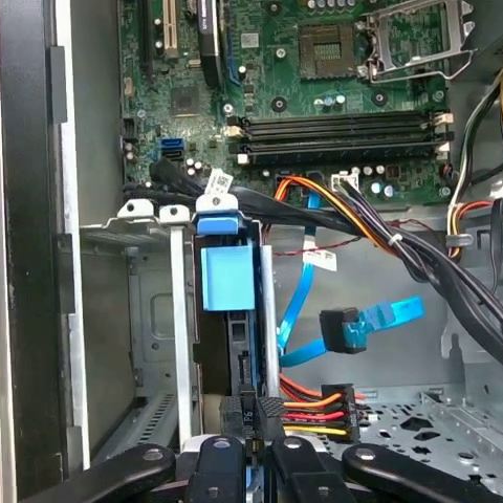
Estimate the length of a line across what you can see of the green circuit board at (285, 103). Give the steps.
Real size ≈ 24.4 cm
Endpoints: (123, 103), (446, 103)
Apparent size = 446 − 123 = 323 px
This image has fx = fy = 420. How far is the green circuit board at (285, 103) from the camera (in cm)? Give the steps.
Distance from the camera = focal length × real size / apparent size = 420 × 24.4 / 323 = 31.7 cm
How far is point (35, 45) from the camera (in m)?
0.162
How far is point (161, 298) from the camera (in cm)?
33.1
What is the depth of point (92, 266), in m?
0.253
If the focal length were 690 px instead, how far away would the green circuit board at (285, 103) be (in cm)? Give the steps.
Distance from the camera = focal length × real size / apparent size = 690 × 24.4 / 323 = 52.1 cm
